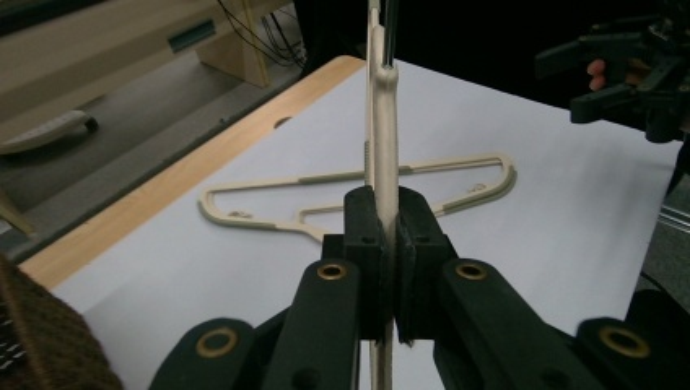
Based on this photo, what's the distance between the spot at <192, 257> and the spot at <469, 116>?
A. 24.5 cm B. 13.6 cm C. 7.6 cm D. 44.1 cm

D.

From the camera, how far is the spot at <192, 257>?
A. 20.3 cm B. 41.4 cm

B.

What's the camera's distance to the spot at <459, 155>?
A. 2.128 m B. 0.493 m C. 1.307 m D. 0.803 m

B.

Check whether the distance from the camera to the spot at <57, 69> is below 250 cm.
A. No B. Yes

B.

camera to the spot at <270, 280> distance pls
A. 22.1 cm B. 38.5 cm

B.

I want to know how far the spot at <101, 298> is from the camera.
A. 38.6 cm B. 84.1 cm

A.

